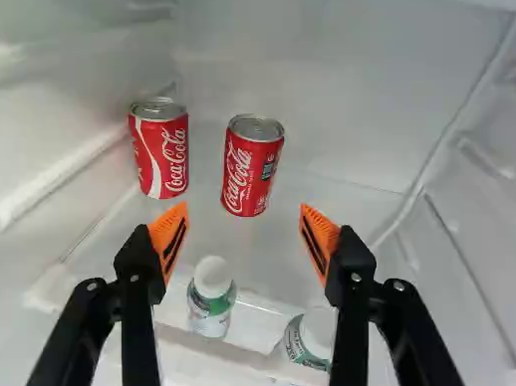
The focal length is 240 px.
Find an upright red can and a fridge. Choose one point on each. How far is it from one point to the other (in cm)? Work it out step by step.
Upright red can: pixel (252, 164), depth: about 23.3 cm
Fridge: pixel (345, 72), depth: about 28.4 cm
Difference across the image: about 16.1 cm
Depth difference = 28.4 - 23.3 = 5.1 cm
Straight-line distance = sqrt(difference across the image^2 + depth difference^2) = sqrt(16.1^2 + 5.1^2) = 16.9 cm
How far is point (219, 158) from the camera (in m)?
0.38
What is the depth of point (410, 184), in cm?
34.7
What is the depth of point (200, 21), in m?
0.29
